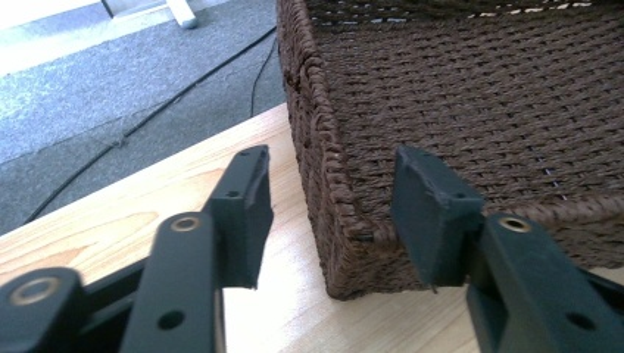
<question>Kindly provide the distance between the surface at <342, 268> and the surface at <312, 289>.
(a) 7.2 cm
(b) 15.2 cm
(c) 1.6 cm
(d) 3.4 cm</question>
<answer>(a) 7.2 cm</answer>
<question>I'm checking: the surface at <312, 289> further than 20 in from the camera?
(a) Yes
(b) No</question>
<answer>(b) No</answer>
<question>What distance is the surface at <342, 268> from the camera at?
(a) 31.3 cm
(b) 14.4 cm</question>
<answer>(b) 14.4 cm</answer>
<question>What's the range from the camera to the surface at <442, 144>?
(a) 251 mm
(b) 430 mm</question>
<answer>(a) 251 mm</answer>
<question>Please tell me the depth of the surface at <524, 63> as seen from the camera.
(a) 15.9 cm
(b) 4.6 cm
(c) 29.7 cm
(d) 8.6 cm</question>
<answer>(c) 29.7 cm</answer>
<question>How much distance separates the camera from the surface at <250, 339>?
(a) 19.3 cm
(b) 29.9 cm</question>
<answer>(a) 19.3 cm</answer>
